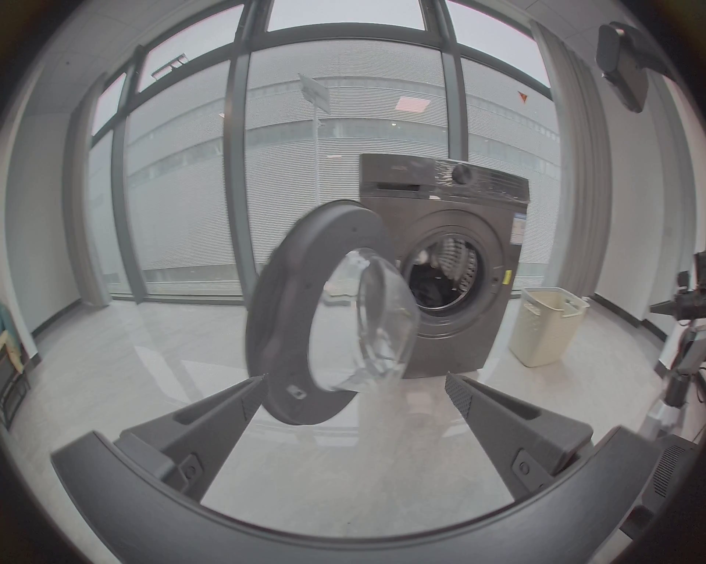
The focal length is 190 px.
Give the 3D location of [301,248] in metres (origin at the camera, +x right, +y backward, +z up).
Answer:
(-0.060, -0.218, 0.038)

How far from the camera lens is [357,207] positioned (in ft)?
0.991

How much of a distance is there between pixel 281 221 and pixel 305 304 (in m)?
1.190

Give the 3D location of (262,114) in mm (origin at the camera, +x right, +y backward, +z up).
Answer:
(-608, -951, 1122)

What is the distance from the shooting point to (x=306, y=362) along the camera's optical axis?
0.825 ft

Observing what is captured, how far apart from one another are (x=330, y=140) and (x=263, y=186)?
545 mm

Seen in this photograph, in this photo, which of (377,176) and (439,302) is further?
(439,302)

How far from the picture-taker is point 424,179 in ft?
1.519

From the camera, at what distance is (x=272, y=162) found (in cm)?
109.0

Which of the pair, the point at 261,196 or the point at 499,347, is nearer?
the point at 499,347

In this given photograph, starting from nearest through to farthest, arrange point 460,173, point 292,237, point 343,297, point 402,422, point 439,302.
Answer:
point 292,237
point 343,297
point 460,173
point 402,422
point 439,302

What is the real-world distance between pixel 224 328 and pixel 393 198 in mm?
1262

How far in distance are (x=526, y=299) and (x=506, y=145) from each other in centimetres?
114.2

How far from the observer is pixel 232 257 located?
1.320m

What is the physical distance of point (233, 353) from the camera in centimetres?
89.4

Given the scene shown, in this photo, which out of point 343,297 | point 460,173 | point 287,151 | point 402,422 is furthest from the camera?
point 287,151

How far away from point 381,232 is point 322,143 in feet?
3.478

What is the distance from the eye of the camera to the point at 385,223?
20.56 inches

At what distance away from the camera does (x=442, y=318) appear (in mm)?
647

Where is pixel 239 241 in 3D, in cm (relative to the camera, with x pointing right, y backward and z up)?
(-75.0, -114.0, 26.4)

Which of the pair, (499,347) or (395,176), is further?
(499,347)

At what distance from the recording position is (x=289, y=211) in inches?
48.13

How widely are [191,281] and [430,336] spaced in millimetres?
1896
